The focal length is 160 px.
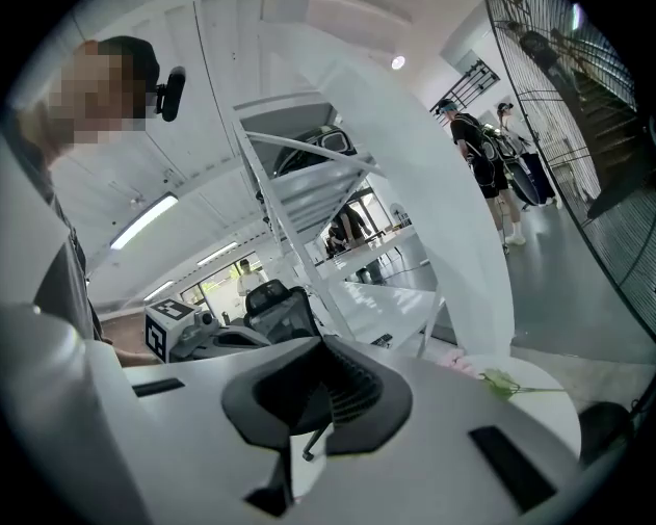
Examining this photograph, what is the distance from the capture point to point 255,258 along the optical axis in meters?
4.503

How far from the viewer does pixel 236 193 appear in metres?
2.473

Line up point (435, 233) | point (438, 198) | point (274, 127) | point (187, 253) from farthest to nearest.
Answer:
point (187, 253)
point (274, 127)
point (435, 233)
point (438, 198)

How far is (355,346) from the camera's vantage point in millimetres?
89

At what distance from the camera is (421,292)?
35.09 inches

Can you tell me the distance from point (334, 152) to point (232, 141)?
1843mm

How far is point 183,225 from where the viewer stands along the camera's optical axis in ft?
7.340

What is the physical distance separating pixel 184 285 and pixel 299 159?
5742 millimetres

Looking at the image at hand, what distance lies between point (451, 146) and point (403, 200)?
0.297m

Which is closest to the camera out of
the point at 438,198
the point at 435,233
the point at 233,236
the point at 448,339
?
the point at 438,198

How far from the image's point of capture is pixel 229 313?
4200 millimetres

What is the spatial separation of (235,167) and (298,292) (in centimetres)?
194.0

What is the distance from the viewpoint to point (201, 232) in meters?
2.802

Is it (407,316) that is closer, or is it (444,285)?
(444,285)

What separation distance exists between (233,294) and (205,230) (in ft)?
7.264

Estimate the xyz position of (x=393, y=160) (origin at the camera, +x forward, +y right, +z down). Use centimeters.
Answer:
(49.9, 24.6, -38.0)

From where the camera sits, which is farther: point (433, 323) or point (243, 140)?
point (433, 323)

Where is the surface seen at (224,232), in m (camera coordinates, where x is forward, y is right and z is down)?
(3.338, -2.509, -0.721)

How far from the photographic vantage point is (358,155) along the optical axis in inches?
25.14

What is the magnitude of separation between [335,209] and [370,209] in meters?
4.495

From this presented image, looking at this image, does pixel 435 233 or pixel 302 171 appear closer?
pixel 435 233

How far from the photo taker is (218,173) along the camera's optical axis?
1.686 m

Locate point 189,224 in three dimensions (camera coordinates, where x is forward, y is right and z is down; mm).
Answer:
(2333, -2603, -714)
